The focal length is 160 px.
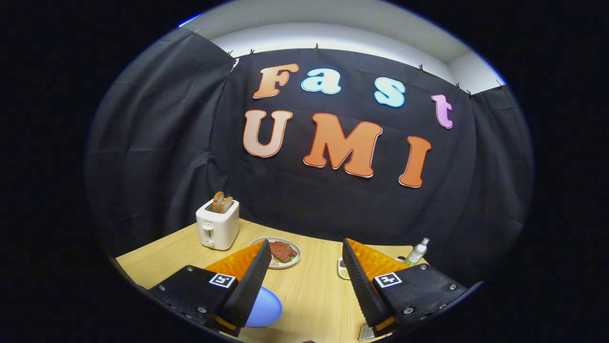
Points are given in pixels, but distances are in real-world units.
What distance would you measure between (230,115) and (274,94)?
322 mm

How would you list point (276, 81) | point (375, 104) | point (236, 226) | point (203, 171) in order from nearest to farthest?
1. point (236, 226)
2. point (375, 104)
3. point (276, 81)
4. point (203, 171)

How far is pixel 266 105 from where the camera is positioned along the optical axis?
0.777 m

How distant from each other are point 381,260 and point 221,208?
53.0 cm

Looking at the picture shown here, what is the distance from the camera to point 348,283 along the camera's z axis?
15.04 inches

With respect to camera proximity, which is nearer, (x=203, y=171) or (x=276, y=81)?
(x=276, y=81)

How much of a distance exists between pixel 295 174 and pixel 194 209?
0.766 meters

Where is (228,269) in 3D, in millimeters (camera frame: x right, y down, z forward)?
(-56, 74, 81)

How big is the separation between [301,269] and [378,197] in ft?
1.705

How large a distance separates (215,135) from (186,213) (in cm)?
63.9

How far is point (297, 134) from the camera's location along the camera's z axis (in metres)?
0.761

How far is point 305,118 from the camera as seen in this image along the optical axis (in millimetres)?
741

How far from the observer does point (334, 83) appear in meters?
0.682

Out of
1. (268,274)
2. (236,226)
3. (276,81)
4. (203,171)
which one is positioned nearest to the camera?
(268,274)

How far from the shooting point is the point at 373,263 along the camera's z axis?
0.297 ft

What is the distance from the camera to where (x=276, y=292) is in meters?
0.313

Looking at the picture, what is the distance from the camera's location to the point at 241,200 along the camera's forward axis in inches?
35.38

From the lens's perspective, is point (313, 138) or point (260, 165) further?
point (260, 165)

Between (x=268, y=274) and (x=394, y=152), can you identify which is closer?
(x=268, y=274)

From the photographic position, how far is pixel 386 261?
0.090m

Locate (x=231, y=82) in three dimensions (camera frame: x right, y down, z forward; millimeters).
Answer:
(-538, -774, 801)

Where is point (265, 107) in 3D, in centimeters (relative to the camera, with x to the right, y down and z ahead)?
(-24.1, -45.8, 77.9)

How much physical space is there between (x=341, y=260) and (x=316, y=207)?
34.1 centimetres
